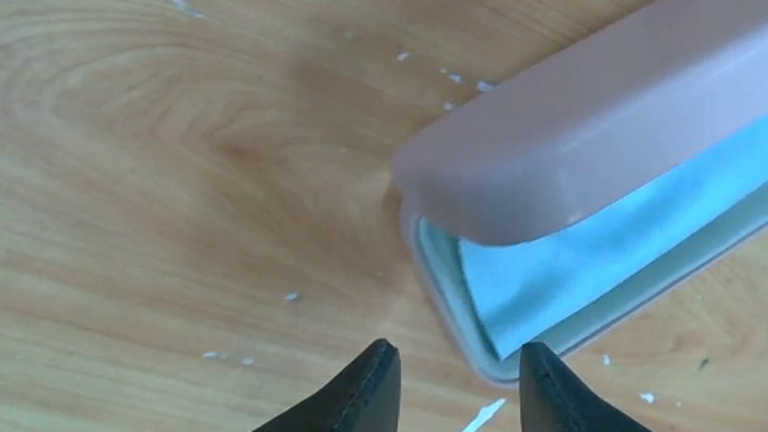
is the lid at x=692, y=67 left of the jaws no
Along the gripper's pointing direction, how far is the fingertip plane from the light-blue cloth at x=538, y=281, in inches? 1.8
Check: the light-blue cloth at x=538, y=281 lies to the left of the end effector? no
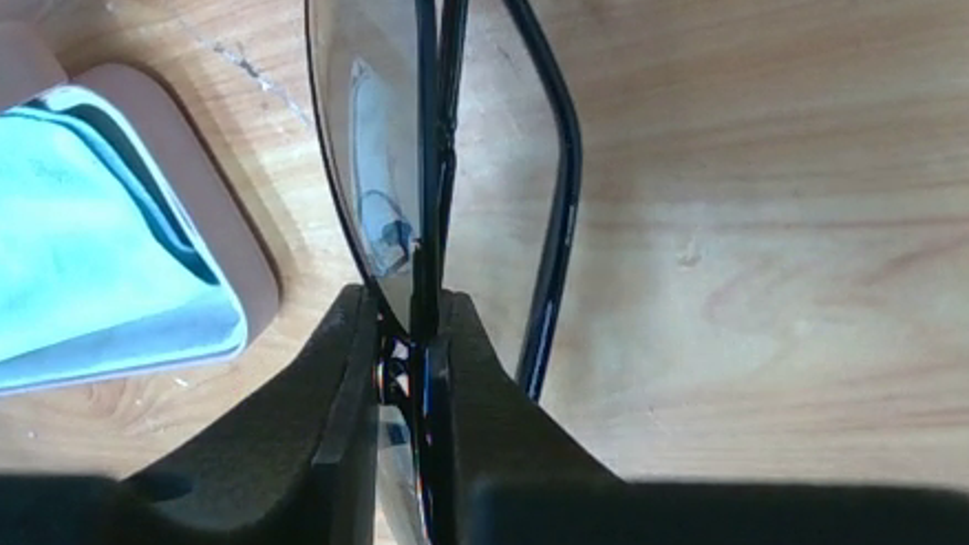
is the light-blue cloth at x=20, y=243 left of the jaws yes
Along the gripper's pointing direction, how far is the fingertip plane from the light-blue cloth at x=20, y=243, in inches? 2.6
